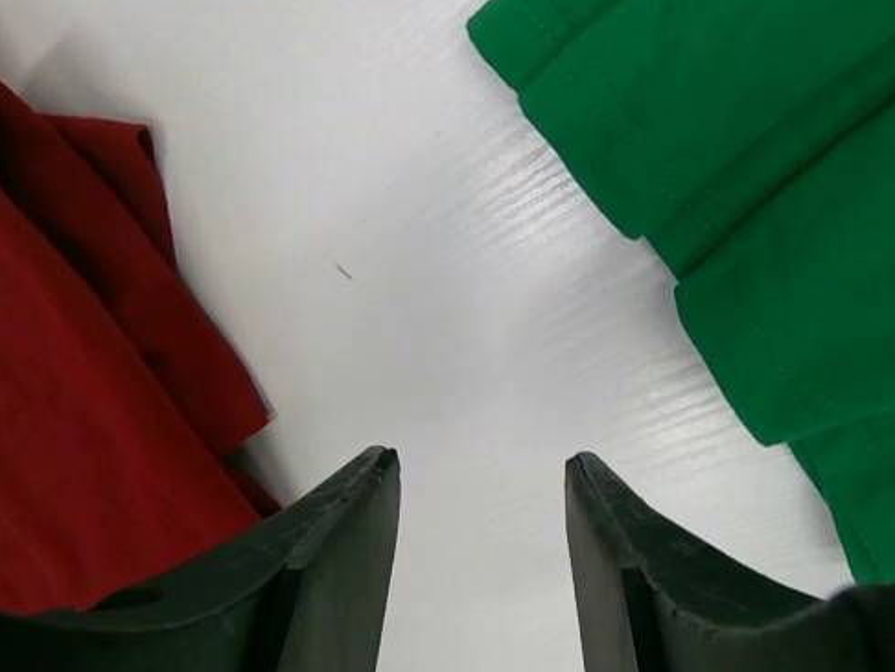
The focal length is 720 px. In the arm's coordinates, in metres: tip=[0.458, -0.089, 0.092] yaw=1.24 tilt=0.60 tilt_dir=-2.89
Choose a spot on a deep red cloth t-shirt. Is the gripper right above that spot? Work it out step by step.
Deep red cloth t-shirt: pixel (80, 394)
Spot straight below the gripper: (573, 340)
Error right in the image ≈ -0.145 m
Error up in the image ≈ -0.018 m
Image right, in the arm's axes = (cos(yaw), sin(yaw)) = (cos(1.24), sin(1.24)) = (0.325, 0.946)
Image up, in the arm's axes = (-sin(yaw), cos(yaw)) = (-0.946, 0.325)
Move = error right × image right + error up × image up = -0.145 × (0.325, 0.946) + (-0.018) × (-0.946, 0.325) = (-0.030, -0.143) m
Target = tip + move = (0.458, -0.089) + (-0.030, -0.143) = (0.428, -0.232) m
Length of the move = √((-0.030)² + (-0.143)²) = 0.146 m
Lined up (within 0.02 m)? 0.146 ≥ 0.02, so no
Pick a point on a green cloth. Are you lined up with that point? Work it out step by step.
Green cloth: pixel (833, 116)
Spot straight below the gripper: (573, 340)
Error right in the image ≈ 0.061 m
Error up in the image ≈ 0.064 m
Image right, in the arm's axes = (cos(yaw), sin(yaw)) = (cos(1.24), sin(1.24)) = (0.325, 0.946)
Image up, in the arm's axes = (-sin(yaw), cos(yaw)) = (-0.946, 0.325)
Move = error right × image right + error up × image up = 0.061 × (0.325, 0.946) + 0.064 × (-0.946, 0.325) = (-0.041, 0.079) m
Target = tip + move = (0.458, -0.089) + (-0.041, 0.079) = (0.417, -0.010) m
Length of the move = √((-0.041)² + 0.079²) = 0.089 m
Lined up (within 0.02 m)? 0.089 ≥ 0.02, so no
